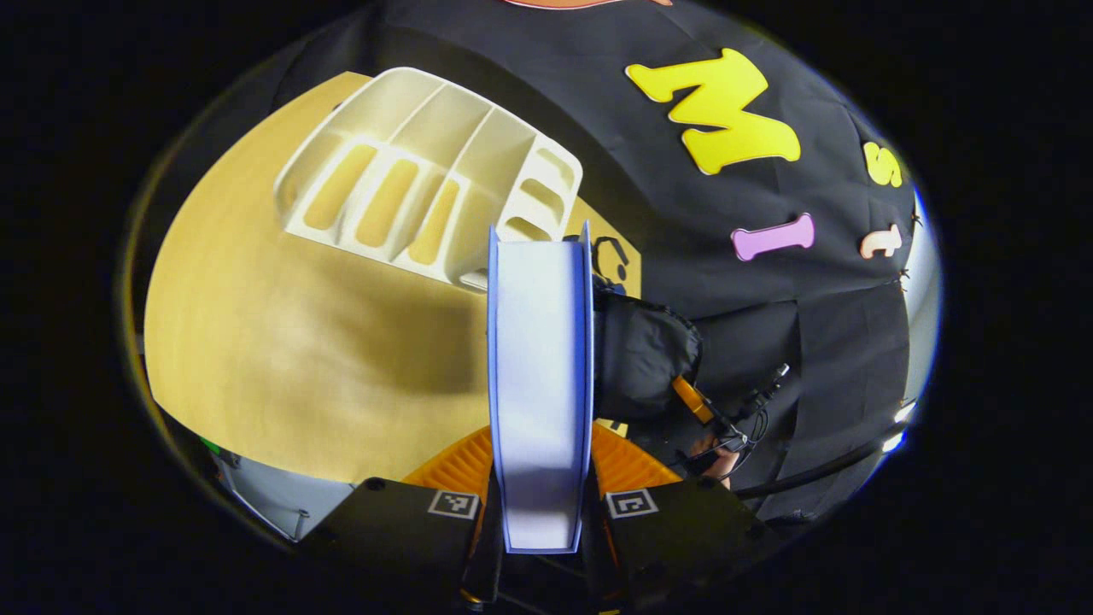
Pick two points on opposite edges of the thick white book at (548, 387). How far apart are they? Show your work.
Physical span: about 4.2 cm
Edge pixels: (490, 389), (592, 387)
Span in pixels = sqrt((592 - 490)^2 + (389 - 387)^2) = 102 px
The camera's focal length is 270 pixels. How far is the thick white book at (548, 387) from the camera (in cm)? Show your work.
Distance from the camera = focal length * physical span / span in pixels = 270 * 4.2 / 102 = 11.1 cm
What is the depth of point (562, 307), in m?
0.11
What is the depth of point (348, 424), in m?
0.25
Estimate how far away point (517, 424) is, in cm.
10.4
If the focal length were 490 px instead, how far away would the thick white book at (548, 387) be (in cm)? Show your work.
Distance from the camera = focal length * physical span / span in pixels = 490 * 4.2 / 102 = 20.2 cm
